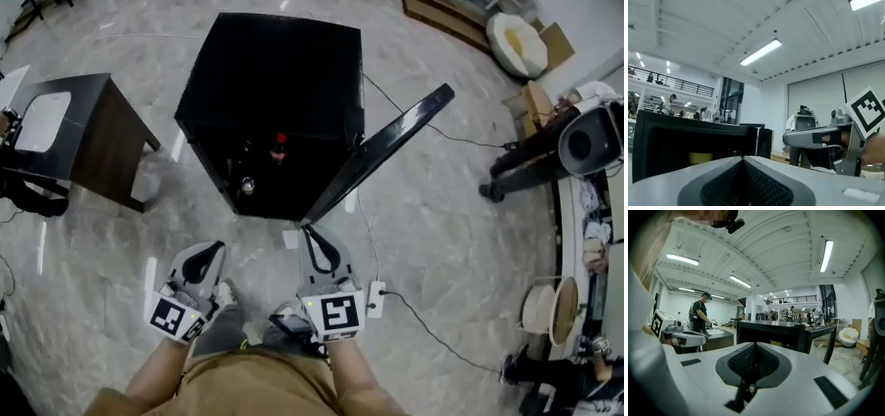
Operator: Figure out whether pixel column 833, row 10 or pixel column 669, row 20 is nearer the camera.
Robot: pixel column 833, row 10
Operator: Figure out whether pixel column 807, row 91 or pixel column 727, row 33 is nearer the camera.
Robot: pixel column 727, row 33
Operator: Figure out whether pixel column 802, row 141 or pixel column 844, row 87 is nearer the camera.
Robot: pixel column 802, row 141
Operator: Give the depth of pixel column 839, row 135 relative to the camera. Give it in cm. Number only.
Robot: 18
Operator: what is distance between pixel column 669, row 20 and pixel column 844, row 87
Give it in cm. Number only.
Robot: 494
